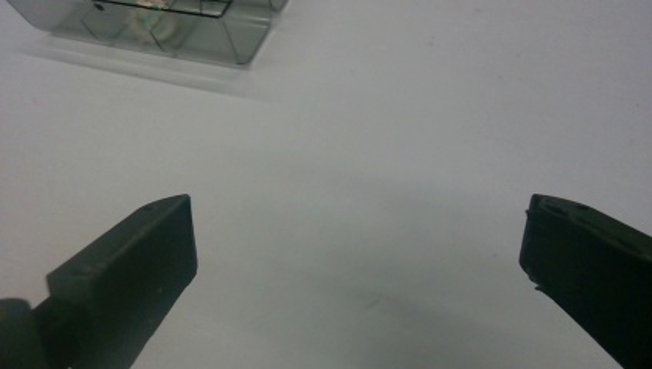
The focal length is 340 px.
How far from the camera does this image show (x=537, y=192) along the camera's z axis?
0.570 feet

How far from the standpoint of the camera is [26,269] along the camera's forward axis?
0.571 feet

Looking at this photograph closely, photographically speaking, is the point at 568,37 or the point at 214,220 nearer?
the point at 214,220

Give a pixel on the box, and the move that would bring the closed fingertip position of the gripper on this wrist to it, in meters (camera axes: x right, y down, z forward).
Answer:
(165, 26), offset (-0.112, -0.107, 0.101)

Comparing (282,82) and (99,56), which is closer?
(282,82)

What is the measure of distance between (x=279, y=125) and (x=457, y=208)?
0.375 feet

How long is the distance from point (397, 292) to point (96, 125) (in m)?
0.216

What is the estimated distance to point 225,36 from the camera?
204 mm

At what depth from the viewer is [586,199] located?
0.559ft

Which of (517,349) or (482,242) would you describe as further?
(482,242)

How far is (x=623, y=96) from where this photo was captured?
19.9 centimetres

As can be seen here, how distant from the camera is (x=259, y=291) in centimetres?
16.0

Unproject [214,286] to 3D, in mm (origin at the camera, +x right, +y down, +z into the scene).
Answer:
(-54, 50, 162)

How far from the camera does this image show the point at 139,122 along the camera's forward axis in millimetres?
219

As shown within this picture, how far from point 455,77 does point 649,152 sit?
0.111 m

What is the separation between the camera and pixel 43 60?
25.8 cm

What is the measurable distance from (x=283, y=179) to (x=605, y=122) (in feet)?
0.616

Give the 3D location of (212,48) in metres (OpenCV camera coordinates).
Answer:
(-0.075, -0.090, 0.221)
